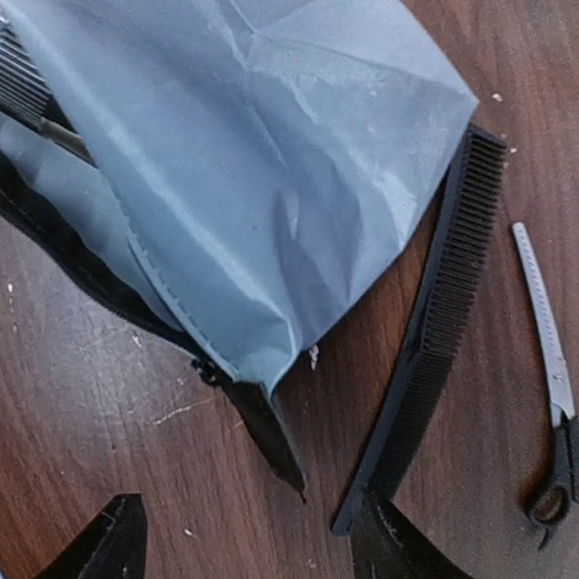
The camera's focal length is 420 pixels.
For the scissors blade to end up at the black comb, does it shift right or left?
Left.
Which vertical image direction gets the gripper lined up with the black comb?
Up.
Would the gripper's fingertips be past the black comb after a 10 cm push forward? Return a boolean.
True
Where is the black comb vertically in the frame compared to the scissors blade, up or down?
Up.
